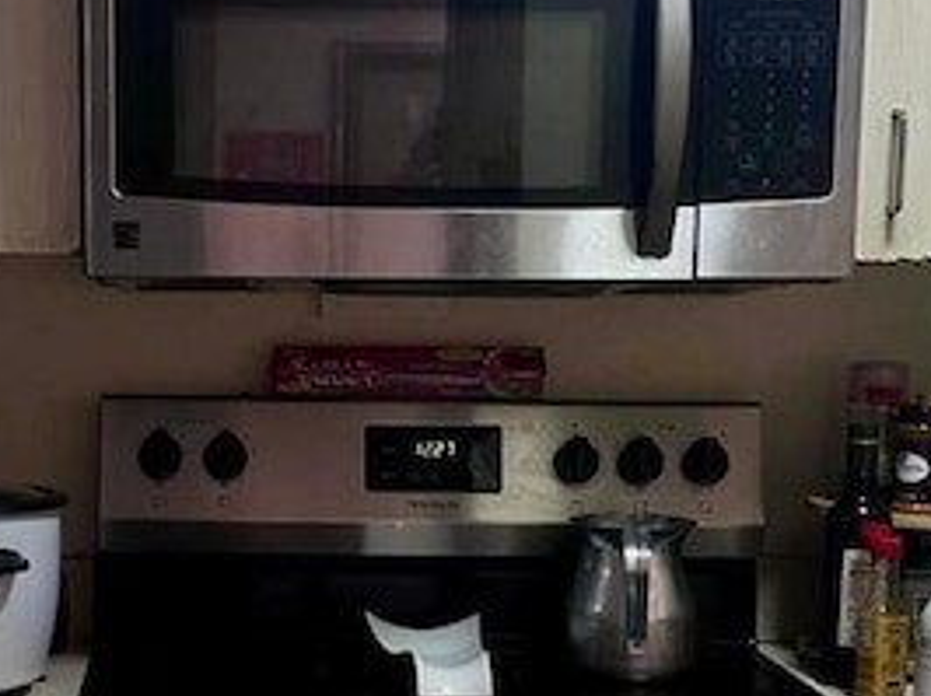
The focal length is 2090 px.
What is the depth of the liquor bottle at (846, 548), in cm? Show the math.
Opposite edges: (875, 421), (827, 668)
Real size ~ 27.0 cm
Apparent size = sqrt((875 - 827)**2 + (668 - 421)**2) = 252 px
Distance = focal length * real size / apparent size = 2090 * 27.0 / 252 = 223.9 cm
